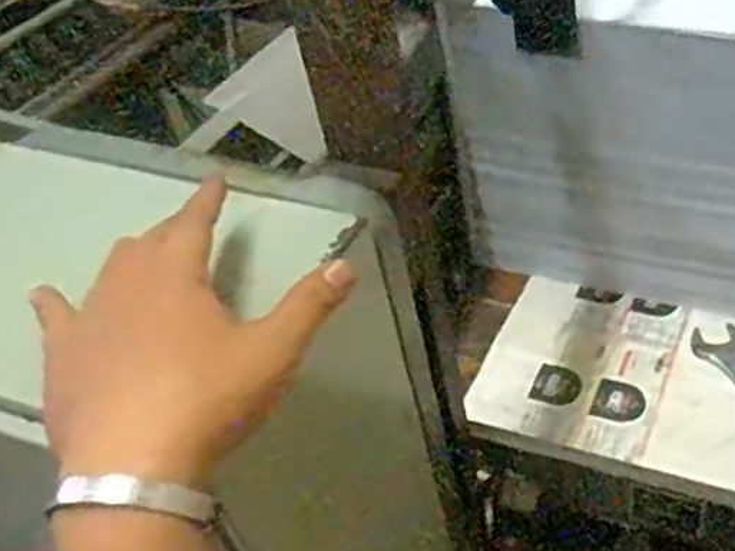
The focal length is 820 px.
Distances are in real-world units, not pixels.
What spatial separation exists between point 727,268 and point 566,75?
258 mm

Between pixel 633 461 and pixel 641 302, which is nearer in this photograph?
pixel 633 461

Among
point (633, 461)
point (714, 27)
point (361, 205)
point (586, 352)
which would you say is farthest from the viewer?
point (586, 352)

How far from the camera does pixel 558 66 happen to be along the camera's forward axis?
0.704m

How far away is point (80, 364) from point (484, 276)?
21.31 inches

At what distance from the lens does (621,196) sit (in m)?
0.771

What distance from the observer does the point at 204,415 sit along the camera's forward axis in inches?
14.70

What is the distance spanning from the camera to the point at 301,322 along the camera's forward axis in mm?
409

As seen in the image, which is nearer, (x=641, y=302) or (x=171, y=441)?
(x=171, y=441)

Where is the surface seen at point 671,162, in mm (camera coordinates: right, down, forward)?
(284, -107, 725)

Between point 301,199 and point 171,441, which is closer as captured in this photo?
point 171,441

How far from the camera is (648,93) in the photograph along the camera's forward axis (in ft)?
2.248

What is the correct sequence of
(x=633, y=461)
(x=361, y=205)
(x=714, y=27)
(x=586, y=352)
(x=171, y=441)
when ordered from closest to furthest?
(x=171, y=441) → (x=361, y=205) → (x=714, y=27) → (x=633, y=461) → (x=586, y=352)

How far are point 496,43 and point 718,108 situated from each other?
206 mm

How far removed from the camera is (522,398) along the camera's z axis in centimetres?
79.4

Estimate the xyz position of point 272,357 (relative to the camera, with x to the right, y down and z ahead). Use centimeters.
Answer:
(-4.0, 3.7, 39.7)

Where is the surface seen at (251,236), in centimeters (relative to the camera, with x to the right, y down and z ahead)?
(-6.4, -2.3, 51.1)

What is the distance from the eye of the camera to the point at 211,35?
0.830m

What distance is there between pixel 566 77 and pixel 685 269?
0.239 metres

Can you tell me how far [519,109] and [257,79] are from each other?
253mm

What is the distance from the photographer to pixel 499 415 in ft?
2.587

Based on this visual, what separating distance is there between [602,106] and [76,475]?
532 mm

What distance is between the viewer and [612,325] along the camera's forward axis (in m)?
0.824
